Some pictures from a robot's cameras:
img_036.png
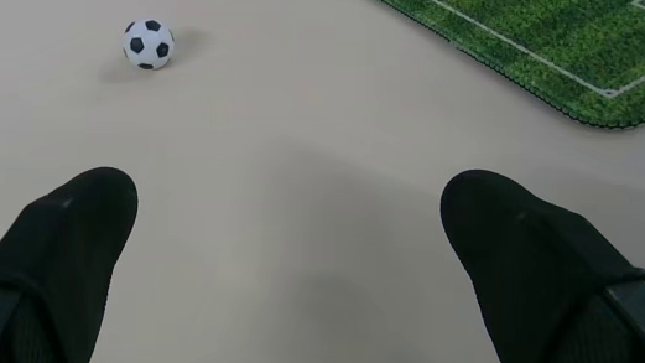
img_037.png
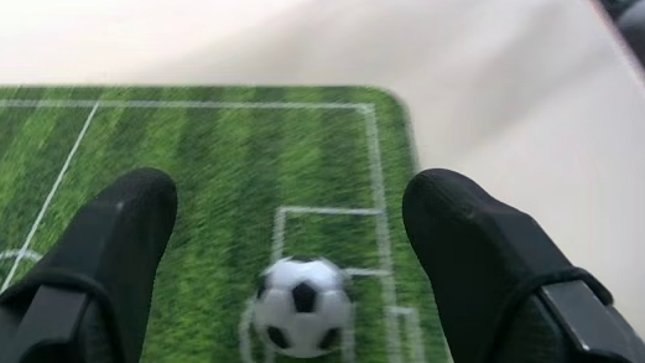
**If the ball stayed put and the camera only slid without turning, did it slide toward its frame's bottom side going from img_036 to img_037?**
No

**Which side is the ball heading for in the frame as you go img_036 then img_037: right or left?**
Right

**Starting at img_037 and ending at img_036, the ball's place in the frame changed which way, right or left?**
Left

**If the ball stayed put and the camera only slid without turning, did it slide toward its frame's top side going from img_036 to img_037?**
Yes

